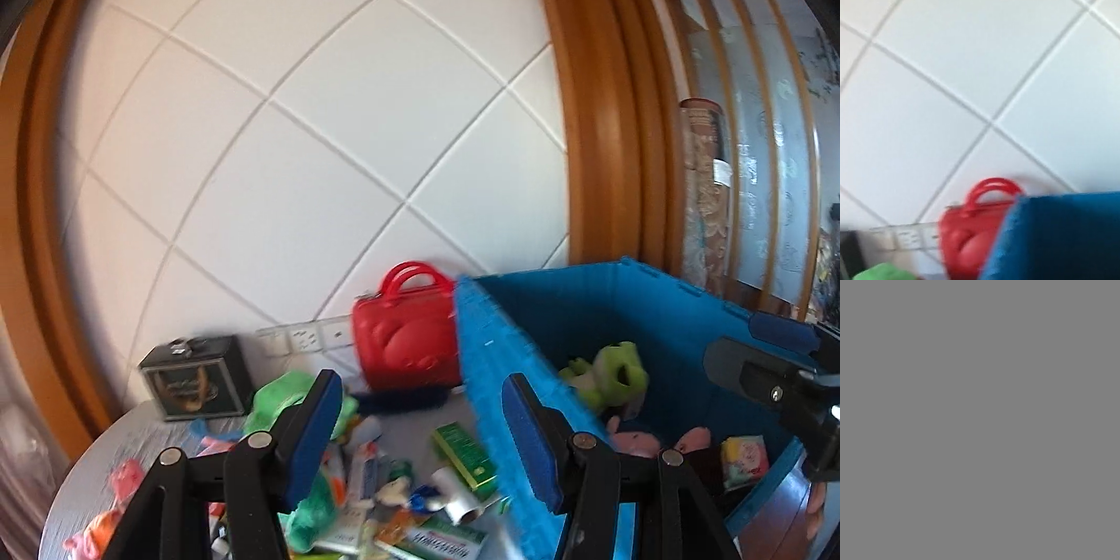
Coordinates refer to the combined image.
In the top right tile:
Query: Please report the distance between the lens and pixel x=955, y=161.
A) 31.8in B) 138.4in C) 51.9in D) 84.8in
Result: A
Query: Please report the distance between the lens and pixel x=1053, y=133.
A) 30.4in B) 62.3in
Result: A
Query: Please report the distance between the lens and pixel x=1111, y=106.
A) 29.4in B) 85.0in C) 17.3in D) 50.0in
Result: A
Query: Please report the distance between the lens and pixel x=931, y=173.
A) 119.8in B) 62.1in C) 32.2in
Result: C
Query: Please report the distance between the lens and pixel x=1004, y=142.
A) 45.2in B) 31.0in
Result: B
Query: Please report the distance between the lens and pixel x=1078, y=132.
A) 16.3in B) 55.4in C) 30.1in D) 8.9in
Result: C
